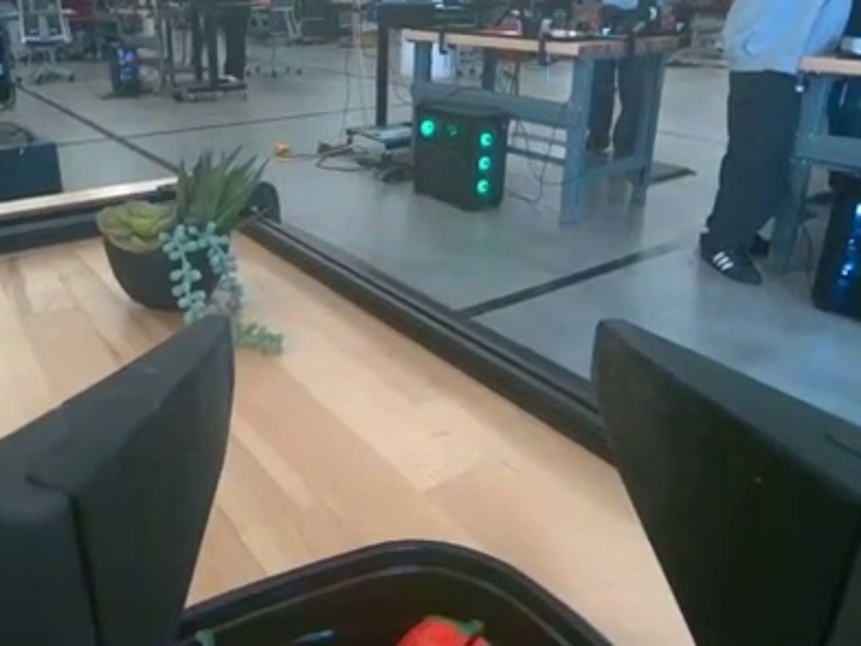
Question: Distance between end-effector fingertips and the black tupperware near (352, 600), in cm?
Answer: Approximately 18.2 cm.

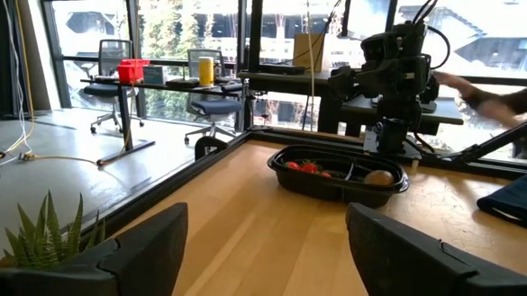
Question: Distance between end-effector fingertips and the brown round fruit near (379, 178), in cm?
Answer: Approximately 43.6 cm.

